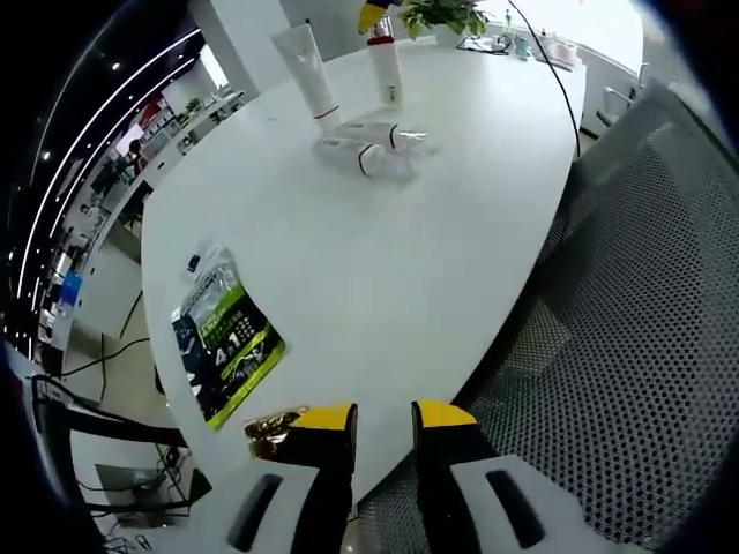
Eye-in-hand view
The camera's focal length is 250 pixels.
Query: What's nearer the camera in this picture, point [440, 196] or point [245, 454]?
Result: Point [245, 454].
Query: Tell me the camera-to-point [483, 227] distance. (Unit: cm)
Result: Around 17.4 cm.
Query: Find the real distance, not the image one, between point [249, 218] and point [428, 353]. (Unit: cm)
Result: Around 24.7 cm.
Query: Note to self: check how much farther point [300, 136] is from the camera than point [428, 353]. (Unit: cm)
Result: Around 17.9 cm.
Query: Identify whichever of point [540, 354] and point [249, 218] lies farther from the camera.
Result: Point [249, 218].
